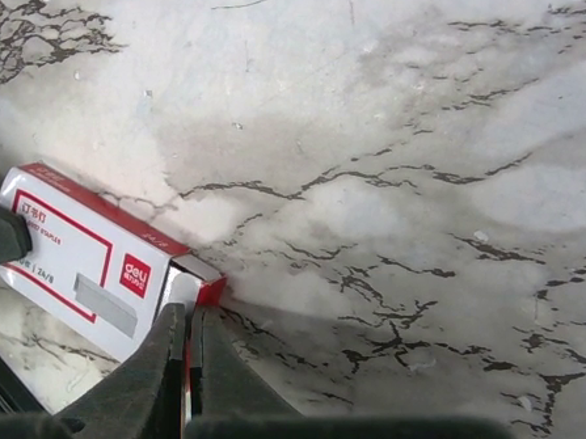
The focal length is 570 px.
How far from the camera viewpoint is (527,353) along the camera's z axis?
119 mm

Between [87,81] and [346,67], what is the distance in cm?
8.3

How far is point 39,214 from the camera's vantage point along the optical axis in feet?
0.554

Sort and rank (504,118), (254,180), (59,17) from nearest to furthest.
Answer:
(504,118)
(254,180)
(59,17)

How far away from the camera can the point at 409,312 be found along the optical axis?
0.130 m

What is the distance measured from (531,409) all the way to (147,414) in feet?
0.270

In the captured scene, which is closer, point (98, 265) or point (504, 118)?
point (504, 118)

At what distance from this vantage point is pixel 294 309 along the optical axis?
0.469 feet

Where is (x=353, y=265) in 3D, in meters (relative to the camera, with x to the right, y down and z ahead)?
(0.013, 0.011, 0.134)

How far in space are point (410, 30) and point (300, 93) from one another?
27 millimetres

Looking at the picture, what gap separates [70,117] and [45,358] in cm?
8.8

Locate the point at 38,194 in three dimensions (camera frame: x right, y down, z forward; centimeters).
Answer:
(-7.9, -0.8, 16.8)

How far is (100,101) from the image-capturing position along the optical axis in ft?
0.541

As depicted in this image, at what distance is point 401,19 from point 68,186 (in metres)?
0.108

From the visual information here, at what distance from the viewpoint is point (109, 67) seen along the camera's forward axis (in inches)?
6.36

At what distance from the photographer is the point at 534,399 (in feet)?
0.393

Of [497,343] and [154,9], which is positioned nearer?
[497,343]

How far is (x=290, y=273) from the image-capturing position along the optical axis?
0.142 meters

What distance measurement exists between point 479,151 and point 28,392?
17.8 centimetres

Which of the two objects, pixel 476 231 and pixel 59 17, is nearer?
pixel 476 231

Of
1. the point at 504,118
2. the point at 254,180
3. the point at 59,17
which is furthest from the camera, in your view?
the point at 59,17

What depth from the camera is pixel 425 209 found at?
0.125 metres

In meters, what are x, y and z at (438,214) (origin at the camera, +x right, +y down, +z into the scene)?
(0.030, -0.001, 0.124)
